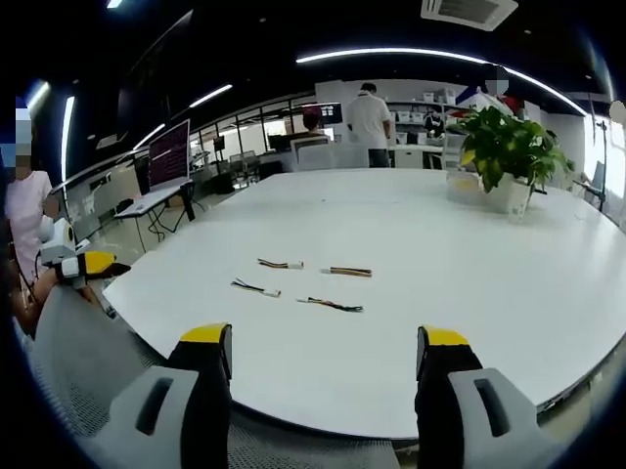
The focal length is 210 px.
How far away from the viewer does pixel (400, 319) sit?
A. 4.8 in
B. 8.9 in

B. 8.9 in

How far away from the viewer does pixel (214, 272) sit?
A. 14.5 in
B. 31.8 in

A. 14.5 in

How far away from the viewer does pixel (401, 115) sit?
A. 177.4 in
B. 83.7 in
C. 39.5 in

A. 177.4 in

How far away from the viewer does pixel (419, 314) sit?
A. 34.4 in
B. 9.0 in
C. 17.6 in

B. 9.0 in

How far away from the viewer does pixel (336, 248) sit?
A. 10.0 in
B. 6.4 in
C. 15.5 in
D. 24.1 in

C. 15.5 in

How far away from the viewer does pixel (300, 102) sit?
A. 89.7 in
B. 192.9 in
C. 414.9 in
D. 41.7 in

B. 192.9 in

